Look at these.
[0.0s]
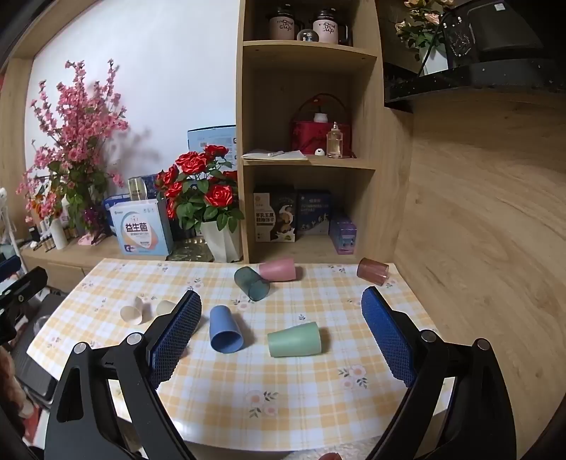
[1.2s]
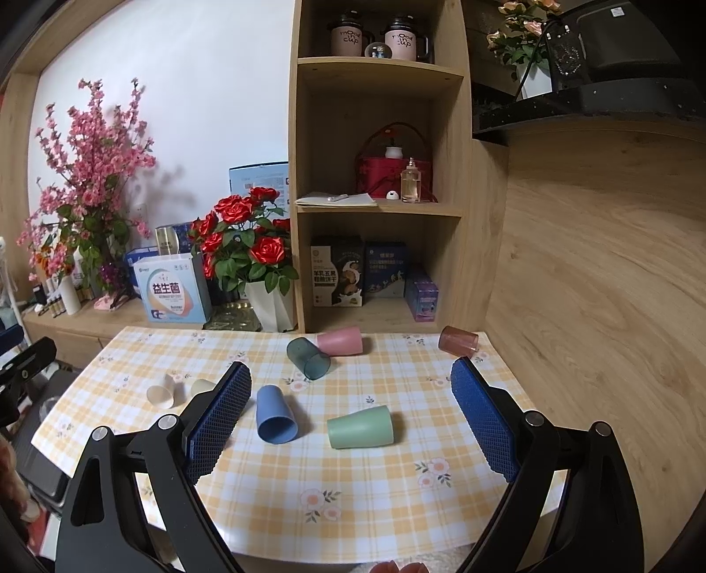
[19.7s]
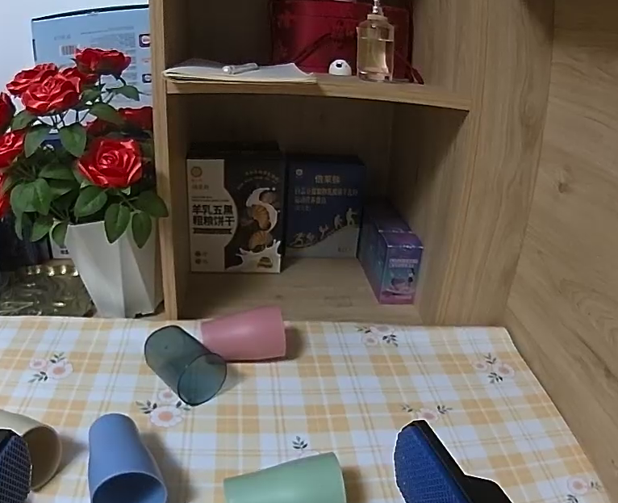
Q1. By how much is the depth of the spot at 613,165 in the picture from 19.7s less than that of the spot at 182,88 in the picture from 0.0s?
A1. 27.7 cm

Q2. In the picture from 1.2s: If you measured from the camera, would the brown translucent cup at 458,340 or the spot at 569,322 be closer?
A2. The spot at 569,322

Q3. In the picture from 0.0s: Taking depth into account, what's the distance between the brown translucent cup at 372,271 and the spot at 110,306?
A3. 84.4 cm

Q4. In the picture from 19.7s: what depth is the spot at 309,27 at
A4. 78.7 cm

